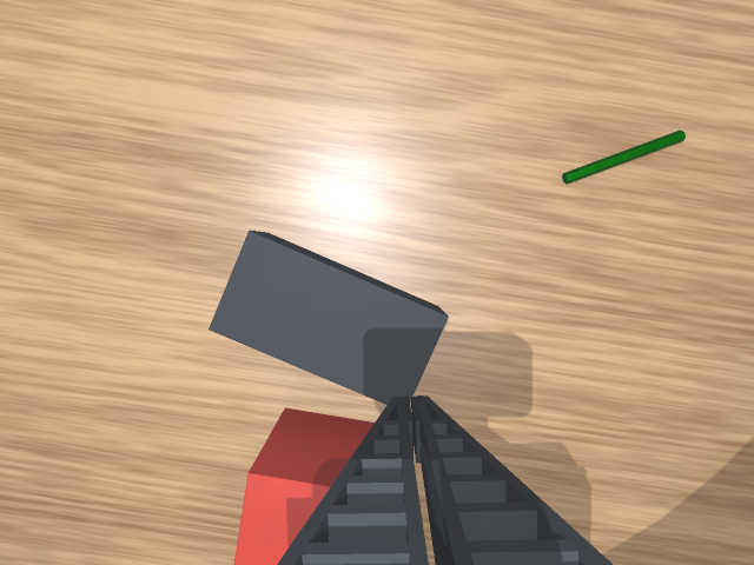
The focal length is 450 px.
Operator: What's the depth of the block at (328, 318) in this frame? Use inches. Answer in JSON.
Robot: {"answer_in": 8.4}
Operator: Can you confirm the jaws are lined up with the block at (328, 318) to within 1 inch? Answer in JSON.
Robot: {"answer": false}
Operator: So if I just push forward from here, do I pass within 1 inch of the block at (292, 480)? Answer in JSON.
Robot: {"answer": false}
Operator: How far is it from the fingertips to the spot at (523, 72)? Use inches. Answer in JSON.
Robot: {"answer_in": 7.4}
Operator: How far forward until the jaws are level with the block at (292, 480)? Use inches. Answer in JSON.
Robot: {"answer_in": 0.6}
